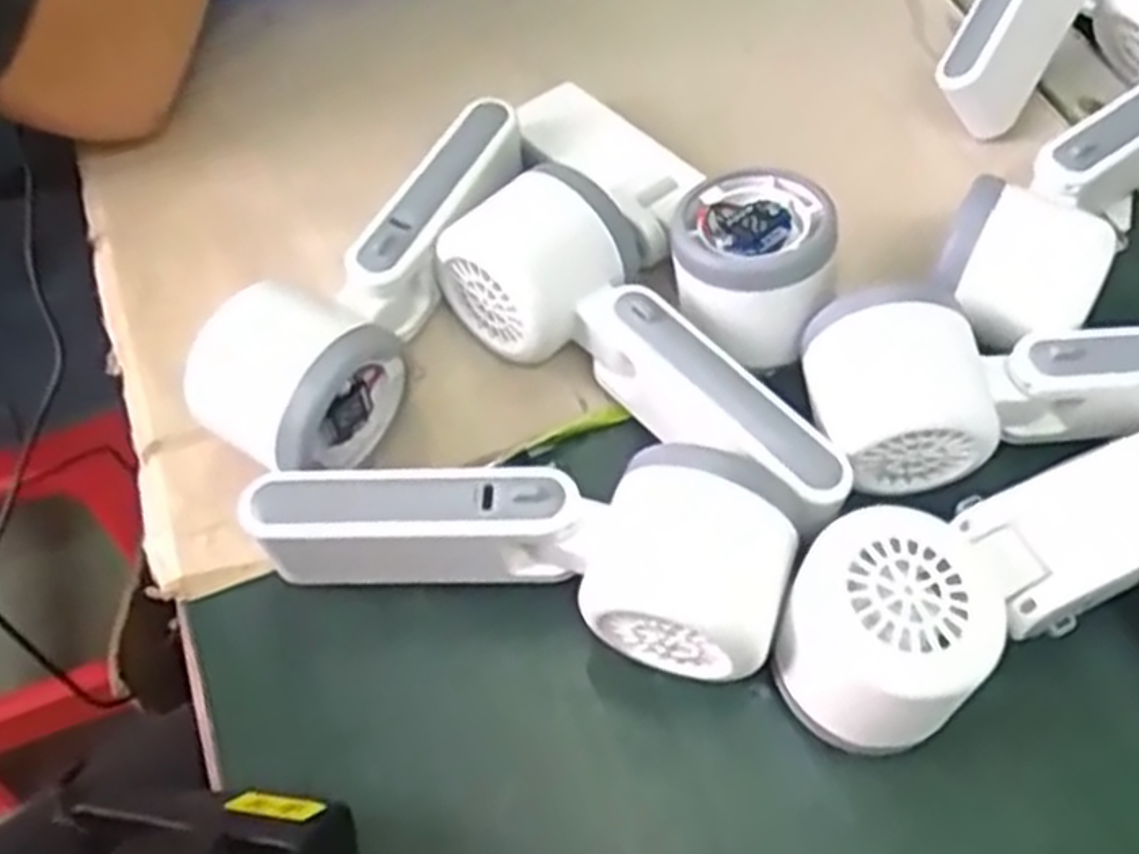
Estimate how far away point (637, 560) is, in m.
0.32
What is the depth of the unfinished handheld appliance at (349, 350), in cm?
39.0
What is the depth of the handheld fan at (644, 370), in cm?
37.7
